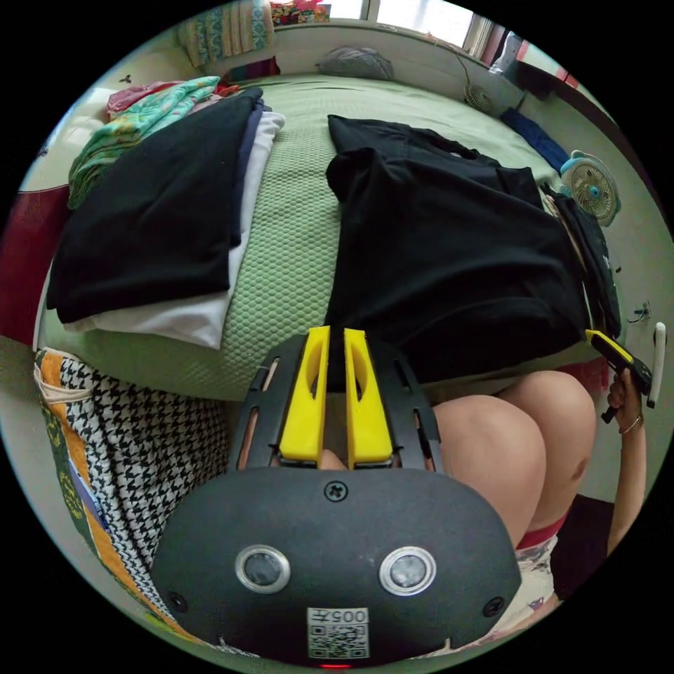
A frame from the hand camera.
**Looking at this photo, what's the depth of pixel (222, 434)?
[1] 75.6 inches [2] 41.6 inches [3] 22.9 inches**
3

**What distance is pixel (226, 413) from the camera at?
[1] 25.4 inches [2] 53.2 inches [3] 111.4 inches**
1

**Less than 17 inches between the lens and pixel (248, 227)?
[1] Yes [2] No**
1

**What margin of depth does pixel (268, 187) have over pixel (241, 180)?
[1] 1.5 inches [2] 0.7 inches**
1

